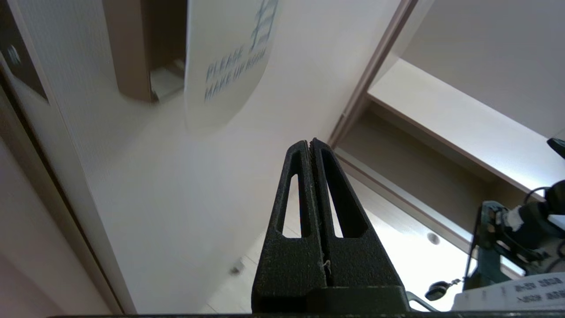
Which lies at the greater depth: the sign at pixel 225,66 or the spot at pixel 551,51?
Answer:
The spot at pixel 551,51 lies farther out.
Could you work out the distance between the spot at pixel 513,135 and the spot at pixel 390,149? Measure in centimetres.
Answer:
It's about 49.1 cm.
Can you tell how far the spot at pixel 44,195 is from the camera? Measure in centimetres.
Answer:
It's roughly 21.6 cm from the lens.
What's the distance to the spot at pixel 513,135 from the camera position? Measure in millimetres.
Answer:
1190 mm.
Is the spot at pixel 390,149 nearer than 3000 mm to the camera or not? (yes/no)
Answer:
yes
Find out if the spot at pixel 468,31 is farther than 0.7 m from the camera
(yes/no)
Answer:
yes
